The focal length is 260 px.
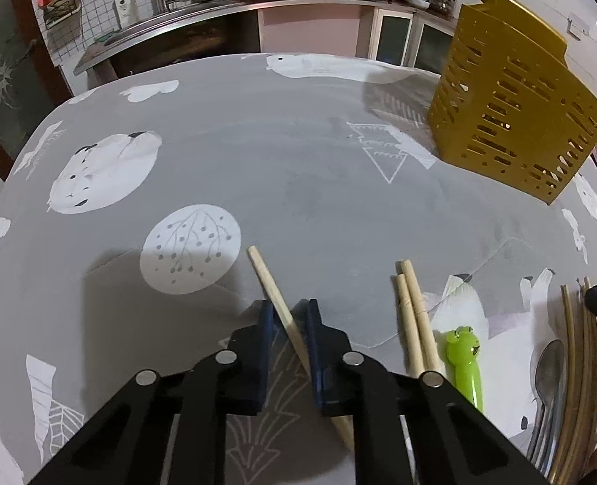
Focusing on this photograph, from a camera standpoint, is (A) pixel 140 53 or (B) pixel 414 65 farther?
(B) pixel 414 65

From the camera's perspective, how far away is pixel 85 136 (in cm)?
18.9

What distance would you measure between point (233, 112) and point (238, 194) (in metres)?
0.094

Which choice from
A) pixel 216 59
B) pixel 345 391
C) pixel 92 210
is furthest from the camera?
pixel 216 59

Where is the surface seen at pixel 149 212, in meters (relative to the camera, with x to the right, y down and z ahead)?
(-0.095, -0.019, 0.147)

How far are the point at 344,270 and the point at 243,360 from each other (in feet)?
0.248

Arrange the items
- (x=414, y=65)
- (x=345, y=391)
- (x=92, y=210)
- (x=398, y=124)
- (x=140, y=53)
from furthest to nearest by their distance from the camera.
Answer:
(x=414, y=65) → (x=140, y=53) → (x=398, y=124) → (x=92, y=210) → (x=345, y=391)

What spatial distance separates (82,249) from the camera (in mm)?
132

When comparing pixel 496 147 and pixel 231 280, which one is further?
pixel 496 147

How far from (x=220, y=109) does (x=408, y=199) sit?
6.70 inches

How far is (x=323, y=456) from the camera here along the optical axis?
88 mm

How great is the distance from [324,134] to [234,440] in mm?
201

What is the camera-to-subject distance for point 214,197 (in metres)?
0.154

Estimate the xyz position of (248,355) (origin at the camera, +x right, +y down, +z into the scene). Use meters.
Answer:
(-0.016, 0.036, 0.077)

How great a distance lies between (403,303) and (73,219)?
229 millimetres

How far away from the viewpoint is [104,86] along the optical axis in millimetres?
246

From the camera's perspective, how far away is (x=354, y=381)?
65 millimetres

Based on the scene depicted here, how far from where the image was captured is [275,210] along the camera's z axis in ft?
0.493

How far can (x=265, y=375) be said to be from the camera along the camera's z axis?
2.87 inches

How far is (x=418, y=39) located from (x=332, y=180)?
58.45 inches

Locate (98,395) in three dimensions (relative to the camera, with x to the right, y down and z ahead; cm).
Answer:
(-10.6, 8.2, 9.0)

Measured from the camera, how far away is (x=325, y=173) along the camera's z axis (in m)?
0.165

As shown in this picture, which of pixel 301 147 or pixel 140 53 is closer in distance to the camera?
pixel 301 147
